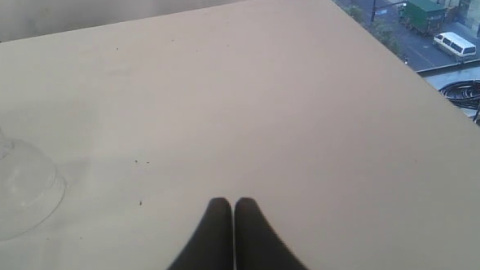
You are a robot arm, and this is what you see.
Input: need to line the fingers up with the frosted cup at (13, 186), which way, left or right?
Output: Left
Input: 4.7 in forward along the gripper axis — would that still leave it short of the frosted cup at (13, 186)?
Output: Yes
